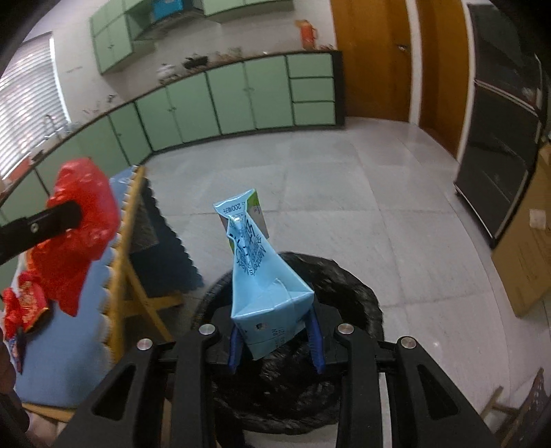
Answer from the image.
depth of point (383,208)
I need it in centimetres.
Answer: about 95 centimeters
depth of the black-lined bin at (344,293)
I need it in centimetres.
Answer: about 38 centimeters
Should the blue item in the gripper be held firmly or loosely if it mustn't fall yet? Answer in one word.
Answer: Firmly
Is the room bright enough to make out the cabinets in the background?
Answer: Yes, the room is lit well enough that the green cabinets are easy to see.
Compute the depth of the crushed blue carton at (265,286) in camera coordinates. I need it in centimetres.
Answer: about 10 centimeters
Which of point (306,81) and point (246,382) is the camera farther from?
Answer: point (306,81)
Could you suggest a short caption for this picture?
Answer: Gripper dropping packaging into a bin
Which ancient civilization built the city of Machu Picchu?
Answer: Machu Picchu was built by the Inca civilization.
